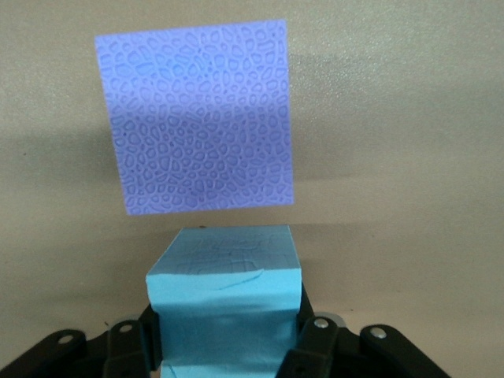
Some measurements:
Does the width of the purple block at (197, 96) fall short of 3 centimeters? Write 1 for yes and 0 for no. 0
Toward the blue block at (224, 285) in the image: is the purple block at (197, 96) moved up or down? down
